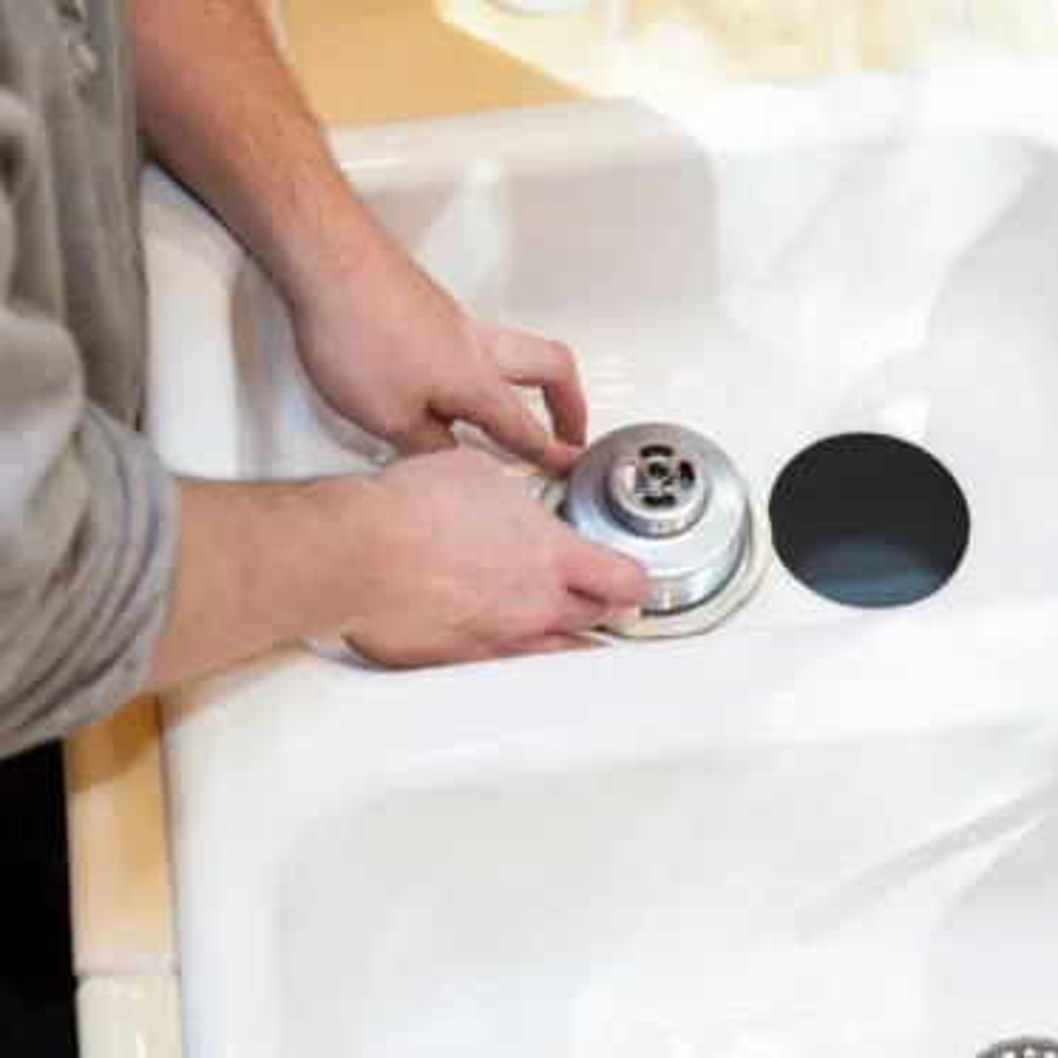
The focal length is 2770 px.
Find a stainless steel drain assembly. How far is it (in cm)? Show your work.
Pixel: (670, 523)
Opposite edges: (599, 441), (741, 605)
Size in pixels = sqrt((741 - 599)^2 + (605 - 441)^2) = 217 px
Actual size ≈ 10.6 cm
Distance from the camera = focal length * actual size / size in pixels = 2770 * 10.6 / 217 = 135.3 cm
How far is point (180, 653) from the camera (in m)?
1.13
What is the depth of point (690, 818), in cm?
124.5
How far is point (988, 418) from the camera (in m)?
1.43
